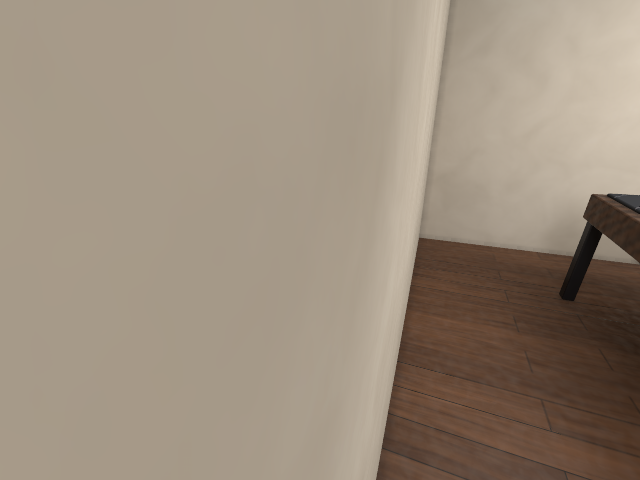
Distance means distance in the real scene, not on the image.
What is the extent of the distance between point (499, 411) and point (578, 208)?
1.967m

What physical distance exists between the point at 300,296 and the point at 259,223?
0.160 feet

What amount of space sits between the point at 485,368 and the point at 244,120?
175.4 centimetres

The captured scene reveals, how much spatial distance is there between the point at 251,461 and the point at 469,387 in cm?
157.4

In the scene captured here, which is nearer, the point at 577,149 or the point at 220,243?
the point at 220,243

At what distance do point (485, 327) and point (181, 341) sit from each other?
200.1 centimetres

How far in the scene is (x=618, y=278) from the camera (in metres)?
2.150

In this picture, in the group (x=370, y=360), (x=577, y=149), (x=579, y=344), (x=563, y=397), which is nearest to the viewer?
(x=370, y=360)

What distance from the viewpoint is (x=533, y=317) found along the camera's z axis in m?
1.783

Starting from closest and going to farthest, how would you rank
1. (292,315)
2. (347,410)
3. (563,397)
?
1. (292,315)
2. (347,410)
3. (563,397)

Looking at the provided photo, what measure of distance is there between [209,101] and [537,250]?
3168mm

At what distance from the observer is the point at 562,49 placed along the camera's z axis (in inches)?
78.46

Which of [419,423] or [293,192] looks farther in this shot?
[419,423]

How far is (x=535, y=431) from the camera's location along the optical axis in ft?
3.825

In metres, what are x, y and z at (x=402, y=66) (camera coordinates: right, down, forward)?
(0.089, -0.188, 0.312)

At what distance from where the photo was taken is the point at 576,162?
2.211m

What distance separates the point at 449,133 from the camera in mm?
2438

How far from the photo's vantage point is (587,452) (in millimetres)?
1092

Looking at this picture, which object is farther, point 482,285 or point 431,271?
point 431,271

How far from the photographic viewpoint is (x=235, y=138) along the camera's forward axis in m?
0.070

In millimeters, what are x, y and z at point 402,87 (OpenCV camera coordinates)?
(96, -177, 333)

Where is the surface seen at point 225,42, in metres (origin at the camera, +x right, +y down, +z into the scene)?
(-0.021, -0.043, 0.063)

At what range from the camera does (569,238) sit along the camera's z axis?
7.966 feet
